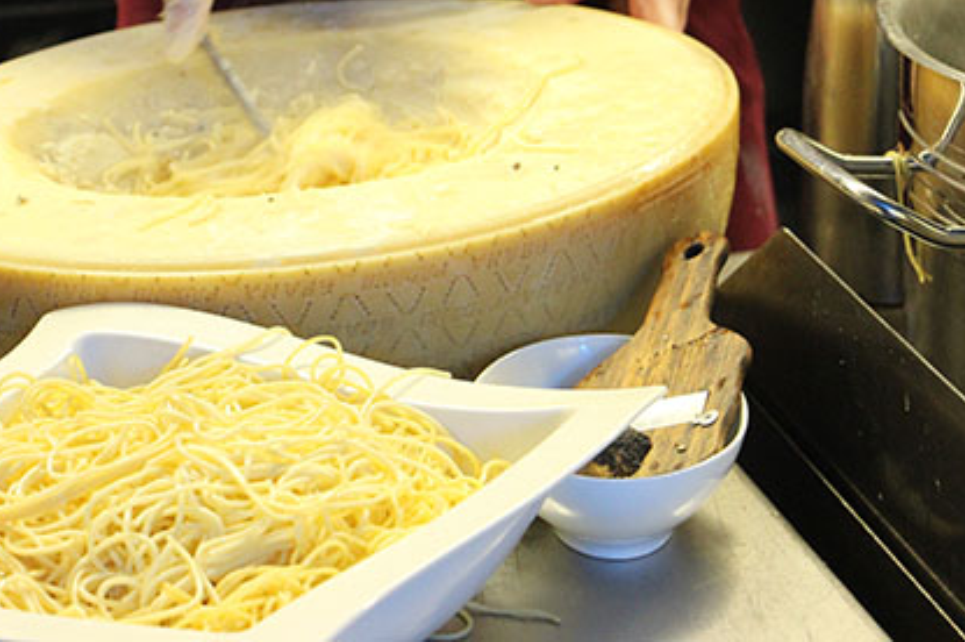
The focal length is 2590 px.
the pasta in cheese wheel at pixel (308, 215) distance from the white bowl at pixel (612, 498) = 20 cm
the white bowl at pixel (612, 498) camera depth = 108 cm
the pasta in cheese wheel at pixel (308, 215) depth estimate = 118 cm
